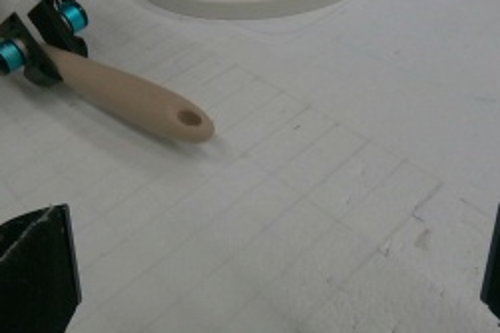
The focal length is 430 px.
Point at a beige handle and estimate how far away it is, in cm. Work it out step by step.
Pixel: (132, 98)
Opposite edges: (117, 115), (134, 77)
Apparent span = √((134 - 117)² + (115 - 77)²) = 42 px
Real span ≈ 2.1 cm
Distance from the camera = focal length × real span / apparent span = 430 × 2.1 / 42 = 21.5 cm
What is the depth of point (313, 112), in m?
0.225
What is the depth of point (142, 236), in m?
0.185
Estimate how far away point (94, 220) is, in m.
0.193
